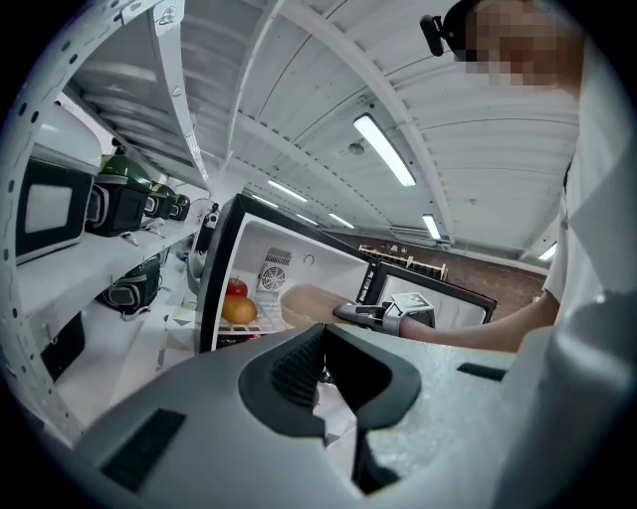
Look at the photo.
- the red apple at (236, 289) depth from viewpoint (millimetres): 346
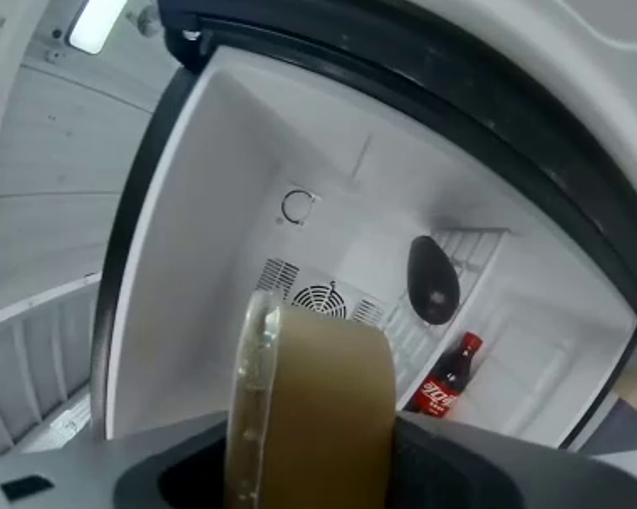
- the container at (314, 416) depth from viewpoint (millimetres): 66
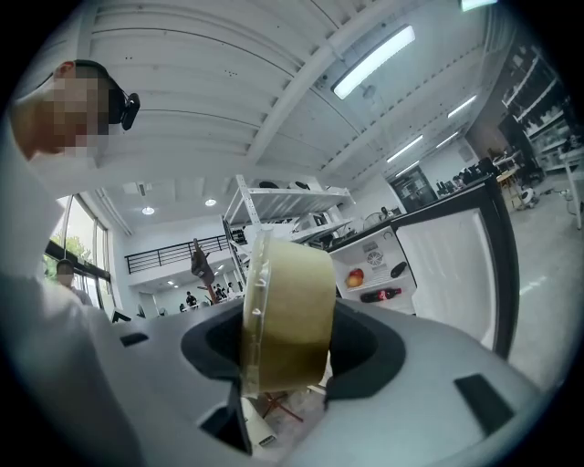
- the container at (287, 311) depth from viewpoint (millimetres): 86
